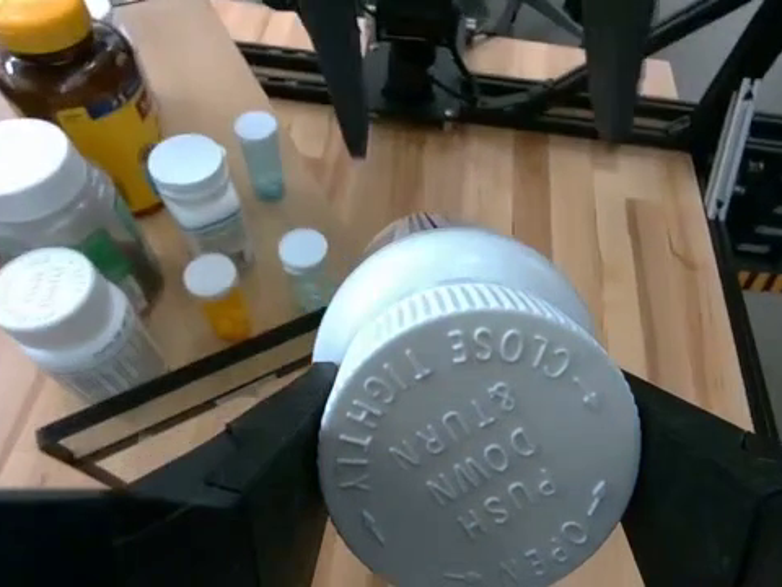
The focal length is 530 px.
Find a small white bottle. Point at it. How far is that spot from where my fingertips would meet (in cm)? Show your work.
Where the fingertips would meet: at (477, 390), depth: about 11.0 cm
Small white bottle: at (188, 170), depth: about 27.9 cm
Ahead = object depth - fingertip depth = 27.9 - 11.0 = 16.9 cm
Right of the fingertips: about -13.8 cm
Down from the fingertips: about -8.7 cm
Distance = sqrt(ahead^2 + right^2 + down^2) = sqrt(16.9^2 + (-13.8)^2 + (-8.7)^2) = 23.5 cm
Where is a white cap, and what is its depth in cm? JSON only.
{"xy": [18, 168], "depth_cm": 23.3}
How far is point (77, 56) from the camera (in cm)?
28.1
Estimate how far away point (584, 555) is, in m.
0.08
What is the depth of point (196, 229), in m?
0.29
